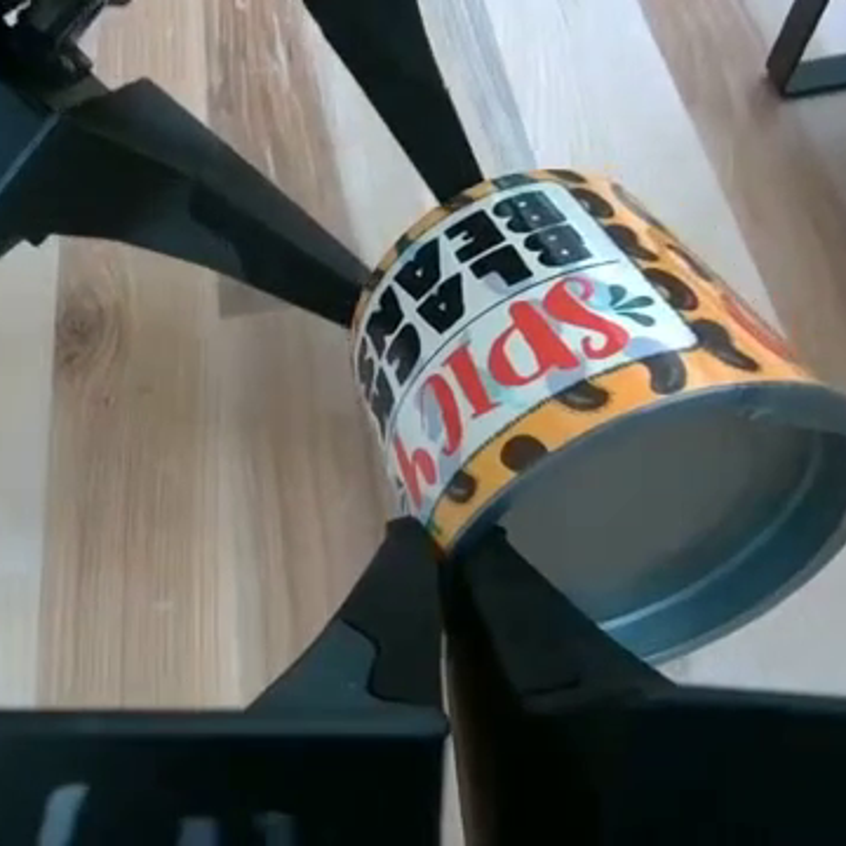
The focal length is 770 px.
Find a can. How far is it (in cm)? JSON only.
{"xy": [605, 414], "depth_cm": 8.7}
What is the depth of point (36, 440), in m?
0.184
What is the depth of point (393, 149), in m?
0.211
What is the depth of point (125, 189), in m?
0.118
